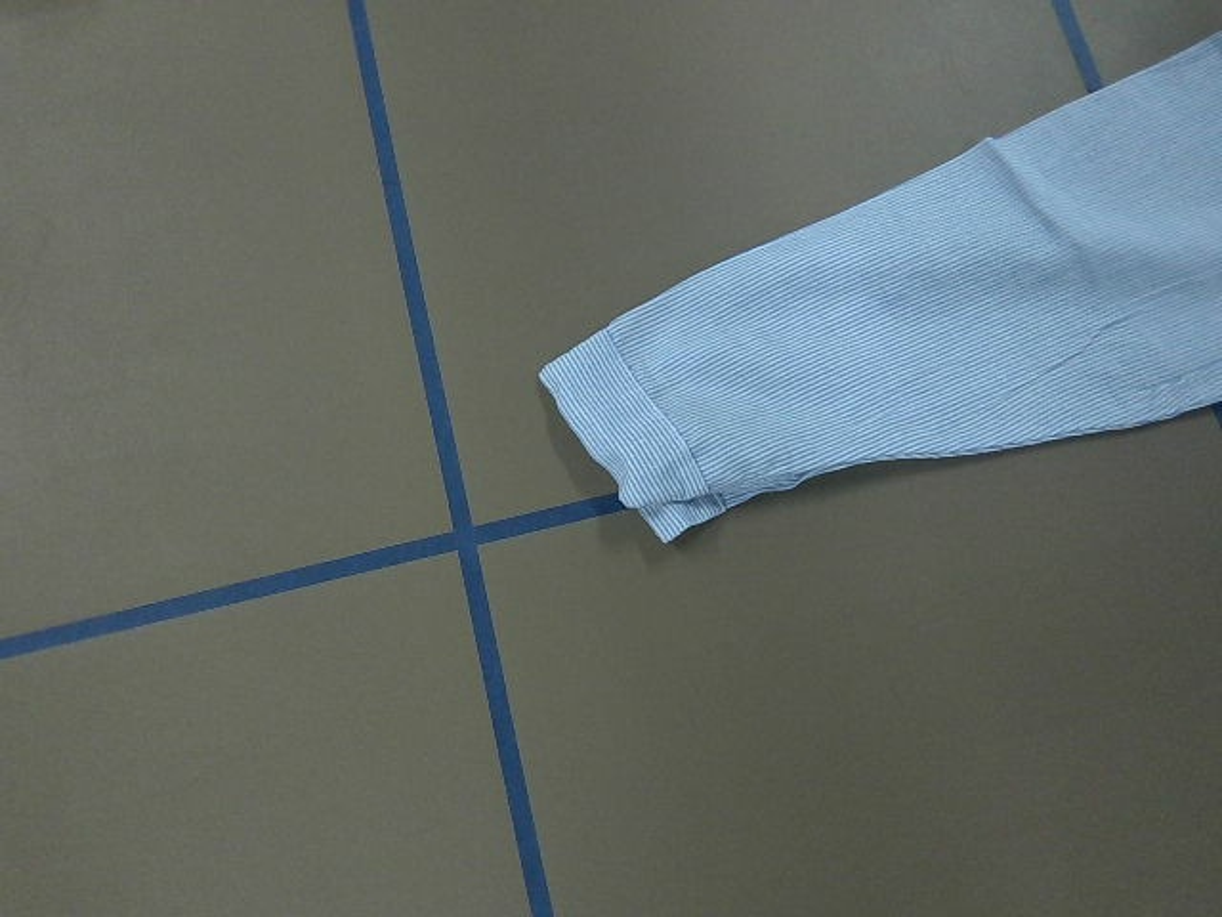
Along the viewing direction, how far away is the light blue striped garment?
18.8 in
